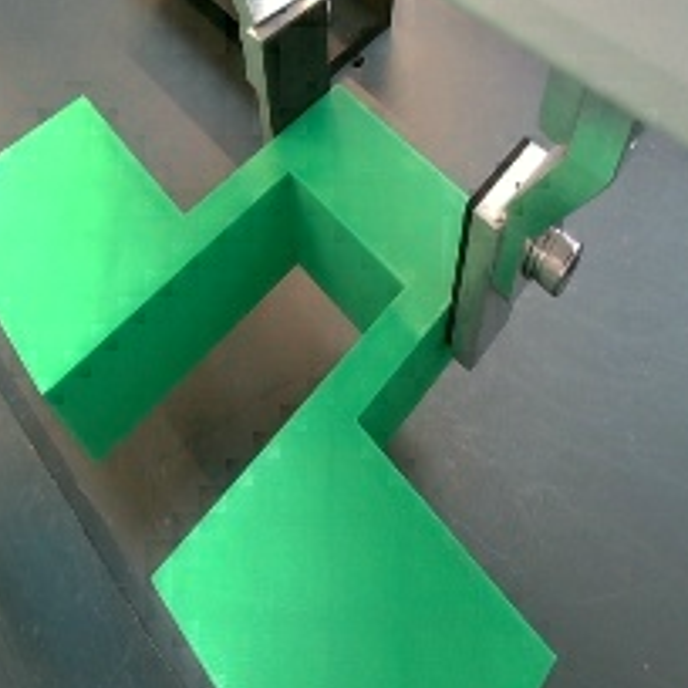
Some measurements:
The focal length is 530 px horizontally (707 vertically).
1. Depth check: which is nearer the camera, the point at column 571, row 217 or the point at column 45, row 349? Reply in plain English.
The point at column 45, row 349, by the look of it.
2. What's the additional depth of the point at column 666, row 548 compared with the point at column 581, row 170 (centimeters)? Tell me briefly.
Estimated 8.0 centimetres.
3. Quick one: depth of the point at column 55, row 490 (centimeters)? Tell me briefly.
Somewhere near 17.3 centimetres.
4. Estimate the camera's range to the point at column 686, row 676. Measure in centimeters. Tell me briefly.
I'd estimate 15.9 centimetres.
5. How far off is the point at column 443, row 456 from whoever took this picture (centimeters)? Tell me briefly.
Looks like 18.9 centimetres.
6. Calculate the distance from the point at column 55, row 490 to the point at column 571, row 217. Measure in centimeters. Tell me briefly.
Around 22.0 centimetres, point to point.
7. Please give distance of the point at column 443, row 456 from the point at column 45, row 349. Measure in centimeters. Tell me briefly.
Just about 12.8 centimetres.
